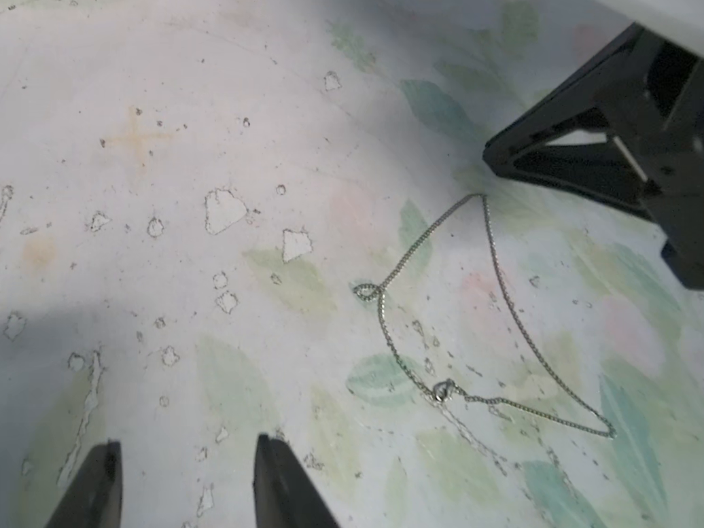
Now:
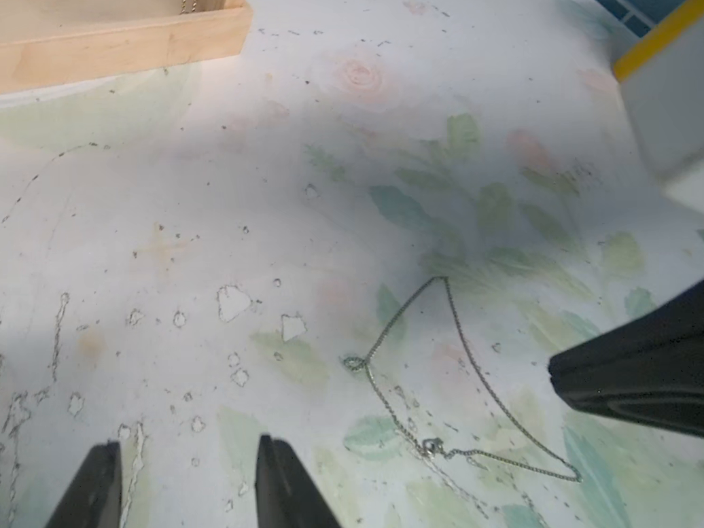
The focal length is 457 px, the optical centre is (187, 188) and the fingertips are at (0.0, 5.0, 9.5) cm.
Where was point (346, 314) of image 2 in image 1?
[362, 233]
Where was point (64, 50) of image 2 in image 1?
out of view
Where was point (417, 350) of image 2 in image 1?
[443, 279]
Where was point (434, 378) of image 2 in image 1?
[459, 314]
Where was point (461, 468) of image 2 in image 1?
[481, 418]
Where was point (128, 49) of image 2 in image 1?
out of view
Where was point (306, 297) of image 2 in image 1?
[315, 210]
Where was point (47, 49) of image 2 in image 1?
out of view
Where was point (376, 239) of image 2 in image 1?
[405, 145]
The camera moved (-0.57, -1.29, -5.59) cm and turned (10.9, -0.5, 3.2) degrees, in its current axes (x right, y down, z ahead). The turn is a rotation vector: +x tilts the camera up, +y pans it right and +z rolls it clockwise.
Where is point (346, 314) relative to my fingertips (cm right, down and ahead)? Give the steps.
Match in image 1: (362, 233)
Lens distortion: small
With the camera's turn undone = (362, 233) rotated by (-10.9, 0.5, -3.2) degrees = (378, 313)
Parallax in x = 378 − 346 = 32 px
Pixels from centre = 378 − 187 = 191 px
Depth = (focal length × move right − pixels from centre × move ahead) ÷ parallax = (457 × (-0.57) − 191 × (-5.59)) ÷ 32 = (-260.49 − (-1067.69)) ÷ 32 = 807.2 ÷ 32 = 25.2 cm
Right of the camera ≈ 8.8 cm
Down from the camera ≈ 6.5 cm
Offset = (right, down, depth) − fingertips = (8.8, 6.5, 25.2) − (0.0, 5.0, 9.5) = (8.8, 1.5, 15.7) cm
Is that point where the fingertips would close? no
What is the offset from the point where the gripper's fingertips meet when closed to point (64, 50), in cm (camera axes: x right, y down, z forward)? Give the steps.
Match in image 1: out of view, so can't triangulate
Estimated depth ≈ 28.9 cm
Right of the camera ≈ -7.8 cm
Down from the camera ≈ -8.2 cm
Offset = (right, down, depth) − fingertips = (-7.8, -8.2, 28.9) − (0.0, 5.0, 9.5) = (-7.8, -13.2, 19.4) cm
Is that point where the fingertips would close? no
